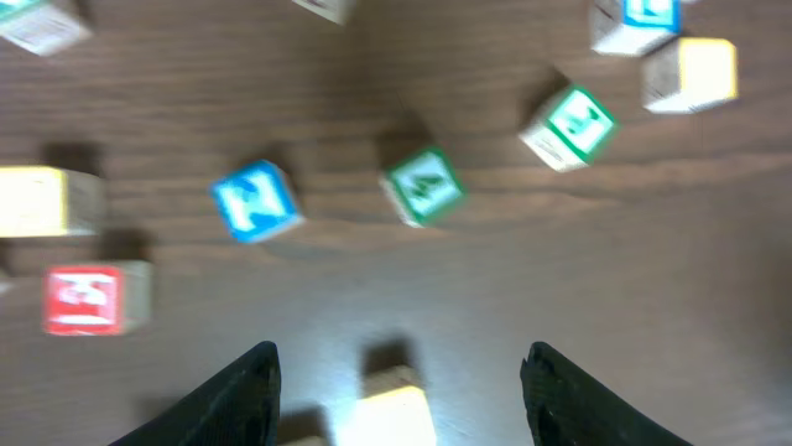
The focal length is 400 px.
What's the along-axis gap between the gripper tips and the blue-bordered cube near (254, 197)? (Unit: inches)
4.1 inches

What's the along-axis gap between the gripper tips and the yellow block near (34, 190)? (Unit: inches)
3.7 inches

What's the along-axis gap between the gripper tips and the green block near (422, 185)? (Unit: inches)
4.6 inches

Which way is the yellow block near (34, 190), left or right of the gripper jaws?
left

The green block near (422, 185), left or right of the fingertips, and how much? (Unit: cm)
right 1.2 centimeters

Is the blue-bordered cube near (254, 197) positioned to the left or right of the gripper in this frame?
left

